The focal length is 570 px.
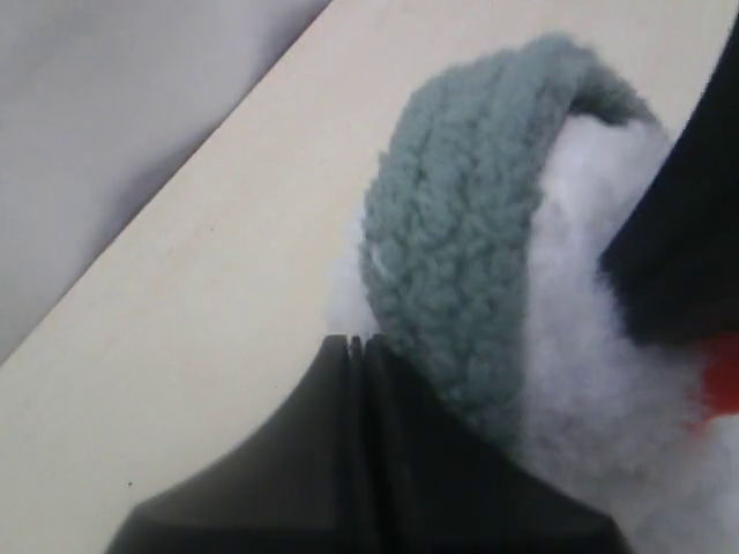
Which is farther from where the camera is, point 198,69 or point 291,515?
point 198,69

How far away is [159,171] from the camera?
1.266 feet

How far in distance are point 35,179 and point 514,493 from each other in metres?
0.324

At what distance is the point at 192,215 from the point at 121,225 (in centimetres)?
4.9

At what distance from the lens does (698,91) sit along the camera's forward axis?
1.160 ft

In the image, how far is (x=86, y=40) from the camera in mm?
310

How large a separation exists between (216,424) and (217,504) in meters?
0.244

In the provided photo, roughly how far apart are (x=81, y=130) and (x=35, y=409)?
155 mm

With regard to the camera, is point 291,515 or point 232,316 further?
point 232,316

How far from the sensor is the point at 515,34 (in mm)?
411

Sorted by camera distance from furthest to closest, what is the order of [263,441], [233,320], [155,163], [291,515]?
[155,163]
[233,320]
[263,441]
[291,515]

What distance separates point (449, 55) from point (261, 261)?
0.205 metres

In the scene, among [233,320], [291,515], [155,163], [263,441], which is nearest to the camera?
[291,515]

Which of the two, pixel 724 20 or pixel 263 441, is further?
pixel 724 20

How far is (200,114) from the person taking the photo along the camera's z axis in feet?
1.311

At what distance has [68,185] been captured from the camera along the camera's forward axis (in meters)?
0.331

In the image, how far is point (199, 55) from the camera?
38.1 cm

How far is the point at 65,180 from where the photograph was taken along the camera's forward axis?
0.328m

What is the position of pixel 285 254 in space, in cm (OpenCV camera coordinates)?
(-4.8, 0.2, 33.5)

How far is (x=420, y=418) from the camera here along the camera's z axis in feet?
0.271

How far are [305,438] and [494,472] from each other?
2.5 centimetres

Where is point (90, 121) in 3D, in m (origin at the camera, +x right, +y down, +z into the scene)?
(-0.159, -0.074, 0.329)

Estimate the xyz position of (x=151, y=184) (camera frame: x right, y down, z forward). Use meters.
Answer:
(-0.145, -0.045, 0.384)
